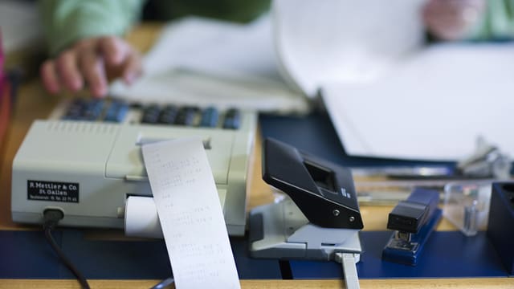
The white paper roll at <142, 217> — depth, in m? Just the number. 0.916
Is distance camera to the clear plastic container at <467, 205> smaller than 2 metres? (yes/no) yes
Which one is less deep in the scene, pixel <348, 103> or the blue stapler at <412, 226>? blue stapler at <412, 226>
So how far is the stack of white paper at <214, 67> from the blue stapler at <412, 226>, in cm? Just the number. 50.9
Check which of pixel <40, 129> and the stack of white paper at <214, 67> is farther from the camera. stack of white paper at <214, 67>
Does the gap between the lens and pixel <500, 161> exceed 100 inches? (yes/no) no
